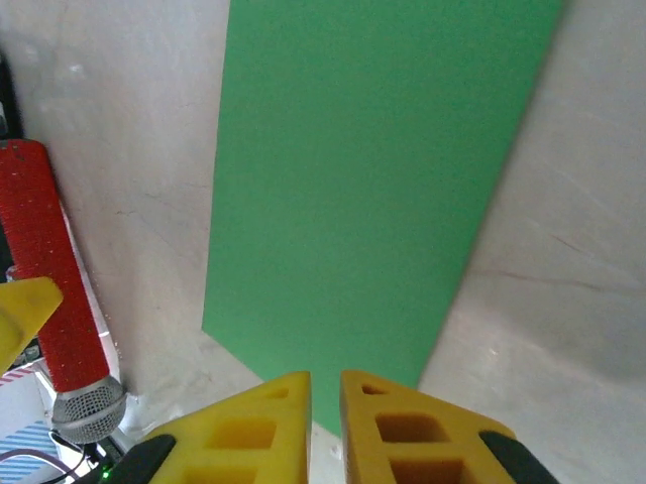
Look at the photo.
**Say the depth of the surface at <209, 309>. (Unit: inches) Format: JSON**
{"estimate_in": 7.9}

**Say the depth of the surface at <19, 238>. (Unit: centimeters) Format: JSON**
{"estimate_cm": 27.9}

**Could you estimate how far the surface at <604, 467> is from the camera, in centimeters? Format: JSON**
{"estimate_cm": 9.6}

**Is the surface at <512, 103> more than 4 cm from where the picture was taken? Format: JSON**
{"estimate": true}

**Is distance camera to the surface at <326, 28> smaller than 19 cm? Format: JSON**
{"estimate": true}

